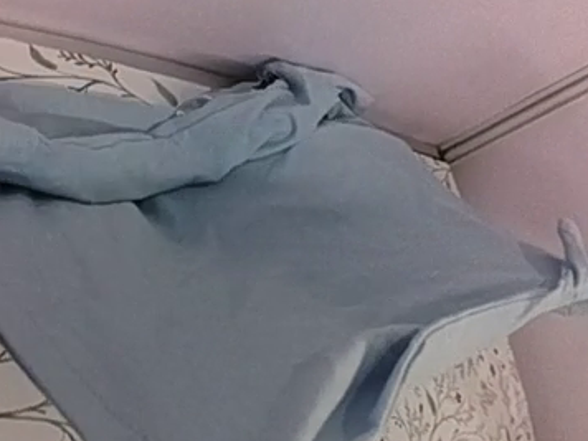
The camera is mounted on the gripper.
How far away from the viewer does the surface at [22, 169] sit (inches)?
9.9 inches
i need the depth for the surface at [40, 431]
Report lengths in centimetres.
24.8 centimetres
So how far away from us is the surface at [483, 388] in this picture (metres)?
0.650 metres
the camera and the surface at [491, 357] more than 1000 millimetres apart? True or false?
False
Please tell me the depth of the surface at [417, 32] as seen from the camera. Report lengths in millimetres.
548 millimetres
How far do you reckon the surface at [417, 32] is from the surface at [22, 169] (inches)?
16.8 inches
